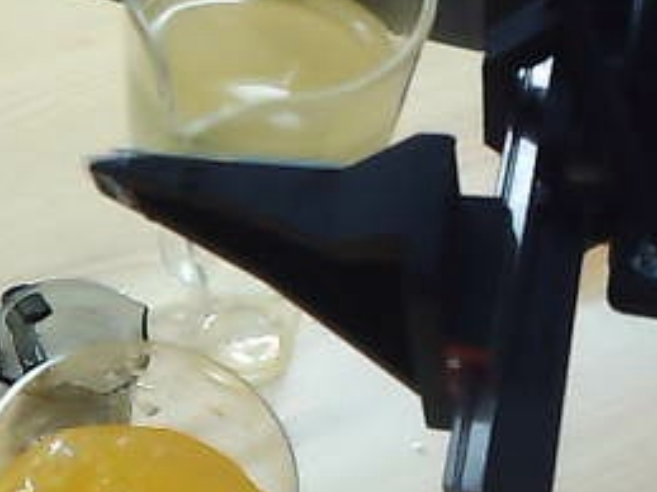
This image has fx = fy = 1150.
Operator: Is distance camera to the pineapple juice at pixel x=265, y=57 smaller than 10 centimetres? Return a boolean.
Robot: False
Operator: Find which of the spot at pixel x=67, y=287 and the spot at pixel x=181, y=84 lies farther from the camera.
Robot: The spot at pixel x=67, y=287
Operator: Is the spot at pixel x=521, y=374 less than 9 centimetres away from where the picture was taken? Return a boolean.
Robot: False
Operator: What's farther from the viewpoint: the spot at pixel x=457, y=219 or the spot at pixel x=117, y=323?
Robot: The spot at pixel x=117, y=323
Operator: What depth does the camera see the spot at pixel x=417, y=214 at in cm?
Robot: About 19 centimetres
